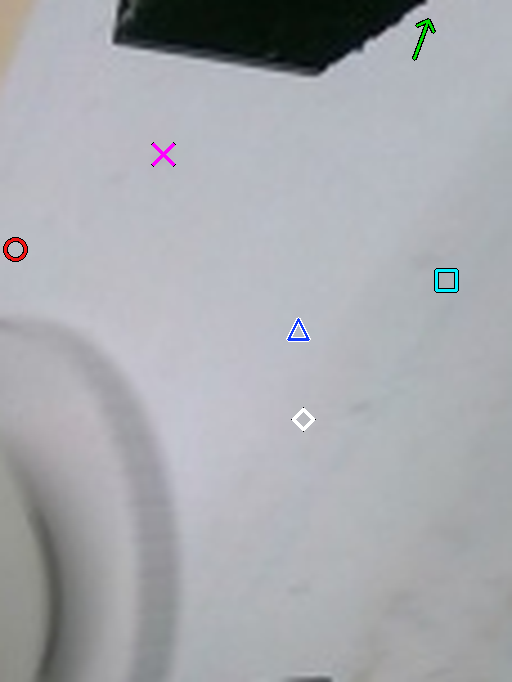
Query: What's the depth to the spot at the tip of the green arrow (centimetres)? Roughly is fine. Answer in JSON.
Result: {"answer_cm": 24}
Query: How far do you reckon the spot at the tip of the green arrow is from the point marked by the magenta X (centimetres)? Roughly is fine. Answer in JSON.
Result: {"answer_cm": 9}
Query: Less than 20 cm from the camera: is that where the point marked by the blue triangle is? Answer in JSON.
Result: {"answer": false}
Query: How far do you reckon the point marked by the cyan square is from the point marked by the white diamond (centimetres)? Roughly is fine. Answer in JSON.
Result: {"answer_cm": 5}
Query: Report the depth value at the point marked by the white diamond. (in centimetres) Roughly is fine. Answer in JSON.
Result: {"answer_cm": 25}
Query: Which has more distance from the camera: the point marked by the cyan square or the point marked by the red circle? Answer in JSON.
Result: {"answer": "point marked by the red circle"}
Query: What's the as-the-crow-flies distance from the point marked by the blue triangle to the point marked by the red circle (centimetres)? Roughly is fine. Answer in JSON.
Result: {"answer_cm": 13}
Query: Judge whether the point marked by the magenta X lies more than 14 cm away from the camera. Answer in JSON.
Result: {"answer": true}
